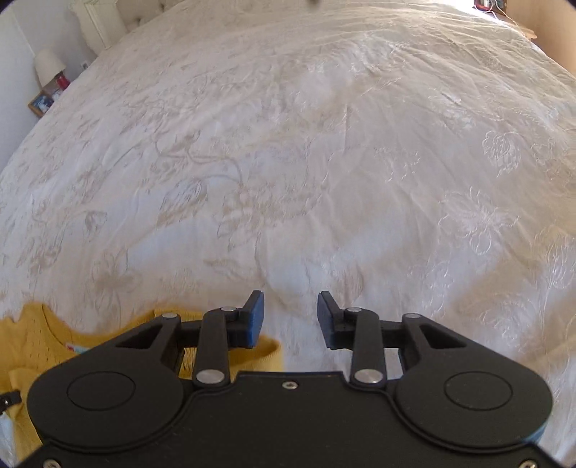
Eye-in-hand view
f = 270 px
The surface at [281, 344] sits 6.5 inches from the camera.
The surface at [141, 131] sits 13.6 inches from the camera.
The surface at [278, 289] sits 7.2 inches from the camera.
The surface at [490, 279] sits 5.9 inches from the camera.
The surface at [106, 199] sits 10.7 inches from the camera.
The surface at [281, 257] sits 7.6 inches from the camera.
